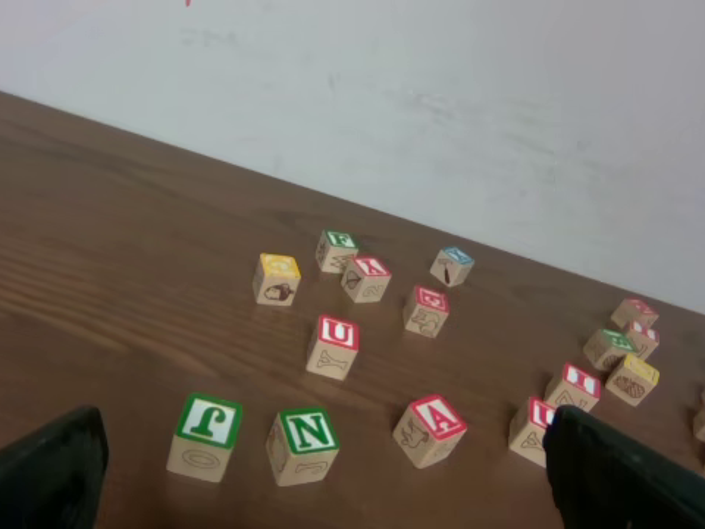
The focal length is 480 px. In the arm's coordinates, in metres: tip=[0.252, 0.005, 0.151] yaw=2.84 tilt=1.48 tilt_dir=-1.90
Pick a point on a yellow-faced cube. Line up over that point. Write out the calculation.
Yellow-faced cube: at (278, 276)
Where the gripper would land: below the picture
Offset right in the picture ≈ 0.007 m
Offset up in the picture ≈ 0.261 m
Picture right, in the arm's axes = (cos(yaw), sin(yaw)) = (cos(2.84), sin(2.84)) = (-0.955, 0.297)
Picture up, in the arm's axes = (-sin(yaw), cos(yaw)) = (-0.297, -0.955)
Move = offset right * picture right + offset up * picture up = 0.007 * (-0.955, 0.297) + 0.261 * (-0.297, -0.955) = (-0.084, -0.247) m
New position = tip + move = (0.252, 0.005) + (-0.084, -0.247) = (0.168, -0.242) m
Length of the move = sqrt((-0.084)^2 + (-0.247)^2) = 0.261 m
Lined up before the move (within 0.02 m)? 0.261 >= 0.02, so no
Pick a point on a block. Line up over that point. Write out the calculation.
Block: at (209, 423)
Where the gripper would land: below the picture
Offset right in the picture ≈ -0.017 m
Offset up in the picture ≈ 0.106 m
Picture right, in the arm's axes = (cos(yaw), sin(yaw)) = (cos(2.84), sin(2.84)) = (-0.955, 0.297)
Picture up, in the arm's axes = (-sin(yaw), cos(yaw)) = (-0.297, -0.955)
Move = offset right * picture right + offset up * picture up = -0.017 * (-0.955, 0.297) + 0.106 * (-0.297, -0.955) = (-0.015, -0.106) m
New position = tip + move = (0.252, 0.005) + (-0.015, -0.106) = (0.237, -0.101) m
Length of the move = sqrt((-0.015)^2 + (-0.106)^2) = 0.107 m
Lined up before the move (within 0.02 m)? 0.107 >= 0.02, so no
